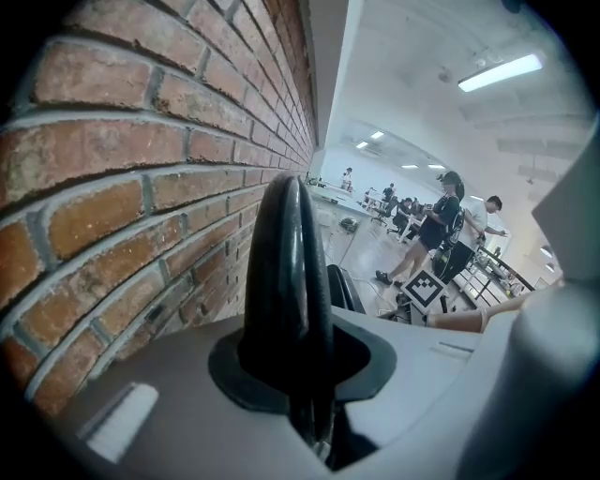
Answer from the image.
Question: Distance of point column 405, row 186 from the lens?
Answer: 410.5 cm

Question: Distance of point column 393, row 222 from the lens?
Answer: 396.6 cm

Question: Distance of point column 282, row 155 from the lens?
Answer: 57.4 cm

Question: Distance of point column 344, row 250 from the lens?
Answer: 221.0 cm

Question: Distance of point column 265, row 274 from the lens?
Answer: 7.3 cm

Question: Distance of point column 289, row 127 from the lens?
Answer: 52.4 cm

